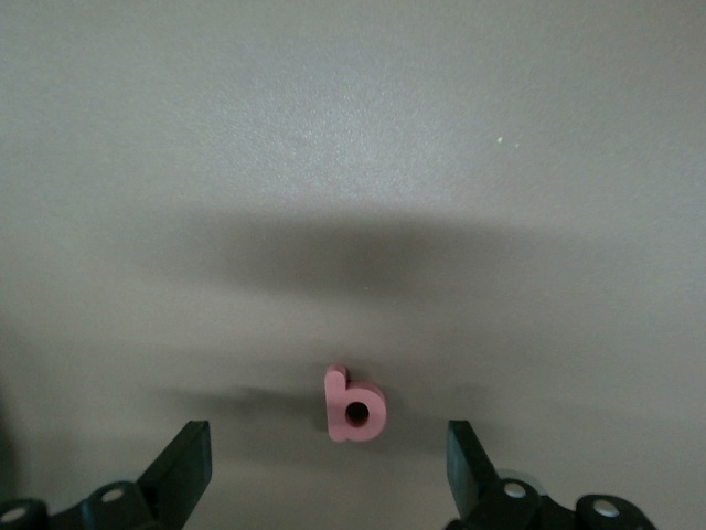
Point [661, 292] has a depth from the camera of 178 mm.
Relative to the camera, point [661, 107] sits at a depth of 166 mm.
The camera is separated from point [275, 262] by 176 mm.
